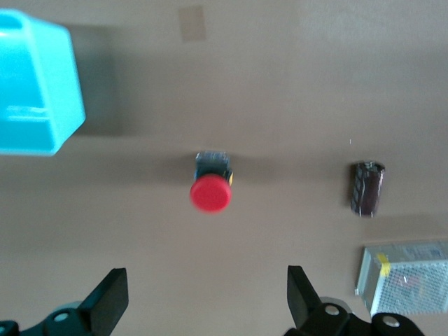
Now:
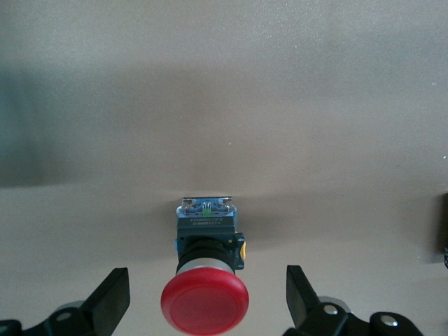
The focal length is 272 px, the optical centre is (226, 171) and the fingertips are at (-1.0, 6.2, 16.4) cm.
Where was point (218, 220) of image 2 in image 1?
[218, 163]
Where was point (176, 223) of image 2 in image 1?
[194, 164]
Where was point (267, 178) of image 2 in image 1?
[248, 144]
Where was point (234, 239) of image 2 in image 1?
[226, 171]
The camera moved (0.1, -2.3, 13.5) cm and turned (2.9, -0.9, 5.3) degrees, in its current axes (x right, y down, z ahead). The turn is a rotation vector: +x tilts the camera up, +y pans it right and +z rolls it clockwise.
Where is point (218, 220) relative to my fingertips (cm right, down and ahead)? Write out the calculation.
Same point in image 1: (218, 163)
Lens distortion: small
Without the rotation = (218, 163) rotated by (-2.9, 0.9, -5.3) degrees = (222, 177)
Parallax in y = 177 - 220 = -43 px
Pixels from centre = 177 - 171 = 6 px
Depth = (focal length * move down - pixels from centre * move ahead) / parallax = (272 * (-2.3) - 6 * 13.5) / (-43) = (-625.6 - 81) / (-43) = -706.6 / (-43) = 16.4 cm
Right of the camera = (x - centre x) * depth / focal length = (218 - 226) * 16.4 / 272 = -0.5 cm
Down from the camera = (y - centre y) * depth / focal length = (220 - 171) * 16.4 / 272 = 3.0 cm
Offset = (right, down, depth) - fingertips = (-0.5, 3.0, 16.4) - (-1.0, 6.2, 16.4) = (0.5, -3.2, 0.0) cm
Between the fingers? no
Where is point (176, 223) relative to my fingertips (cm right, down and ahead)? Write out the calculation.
Same point in image 1: (194, 164)
Lens distortion: small
Without the rotation = (194, 164) rotated by (-2.9, 0.9, -5.3) degrees = (198, 181)
Parallax in y = 181 - 223 = -42 px
Pixels from centre = 181 - 171 = 10 px
Depth = (focal length * move down - pixels from centre * move ahead) / parallax = (272 * (-2.3) - 10 * 13.5) / (-42) = (-625.6 - 135) / (-42) = -760.6 / (-42) = 18.1 cm
Right of the camera = (x - centre x) * depth / focal length = (176 - 226) * 18.1 / 272 = -3.3 cm
Down from the camera = (y - centre y) * depth / focal length = (223 - 171) * 18.1 / 272 = 3.5 cm
Offset = (right, down, depth) - fingertips = (-3.3, 3.5, 18.1) - (-1.0, 6.2, 16.4) = (-2.3, -2.7, 1.7) cm
Between the fingers? no
